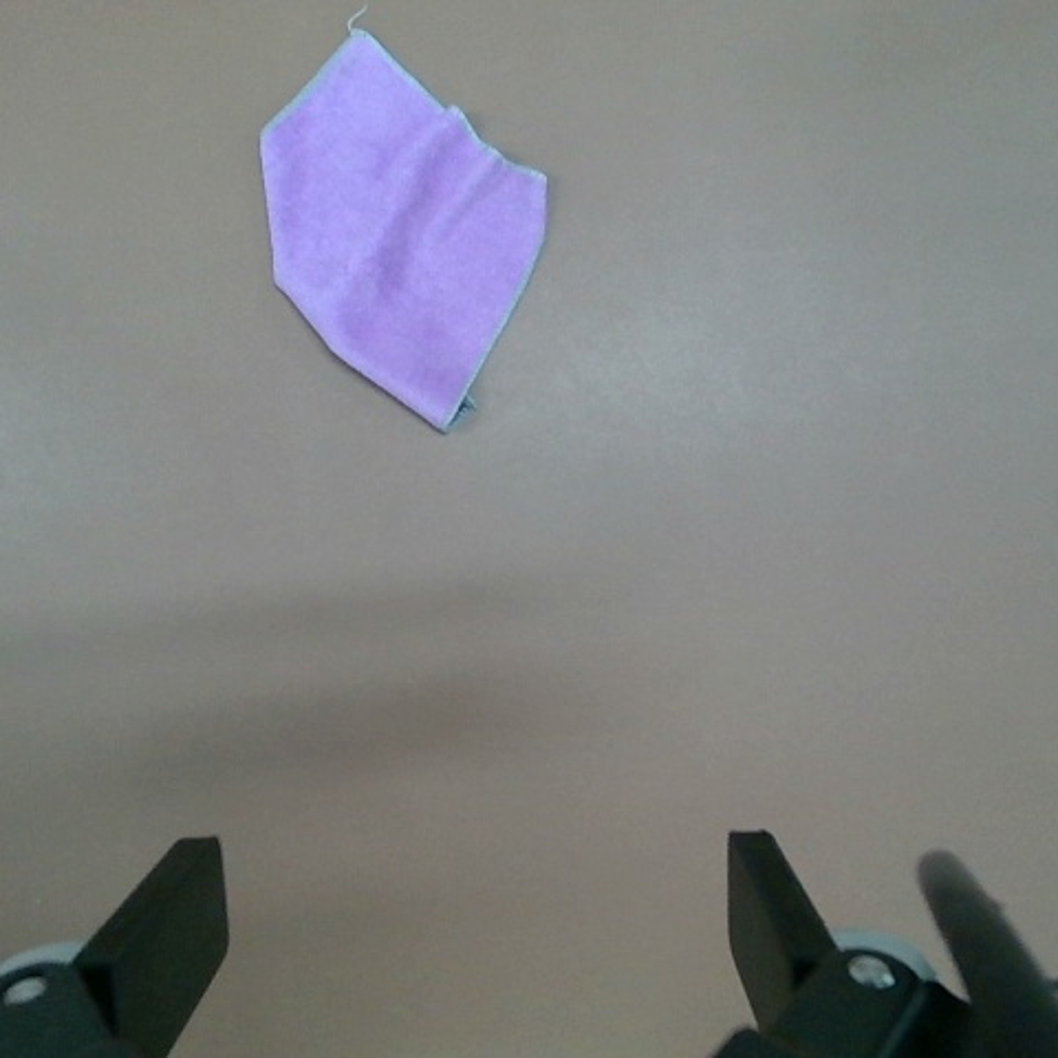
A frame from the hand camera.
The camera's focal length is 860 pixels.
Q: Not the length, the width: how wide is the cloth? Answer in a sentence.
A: That'd be about 219 millimetres.
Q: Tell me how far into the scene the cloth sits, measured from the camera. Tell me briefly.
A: About 604 millimetres.
